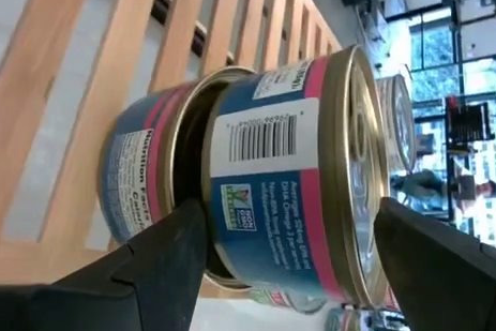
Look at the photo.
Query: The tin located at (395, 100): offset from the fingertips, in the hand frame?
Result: Right by 10.4 centimetres, then up by 0.2 centimetres, then forward by 18.9 centimetres.
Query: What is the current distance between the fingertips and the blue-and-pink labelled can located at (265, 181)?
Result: 2.0 centimetres.
